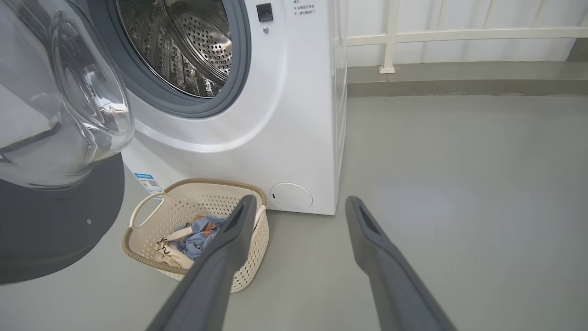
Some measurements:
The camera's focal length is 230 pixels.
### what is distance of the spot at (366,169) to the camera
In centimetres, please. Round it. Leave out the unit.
70

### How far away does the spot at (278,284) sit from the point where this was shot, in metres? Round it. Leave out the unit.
0.47

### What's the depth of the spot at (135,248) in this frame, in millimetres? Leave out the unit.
457

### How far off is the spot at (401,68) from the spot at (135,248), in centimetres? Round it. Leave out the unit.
124

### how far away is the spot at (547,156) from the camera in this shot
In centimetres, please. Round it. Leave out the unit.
63

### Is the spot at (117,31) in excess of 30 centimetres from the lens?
yes

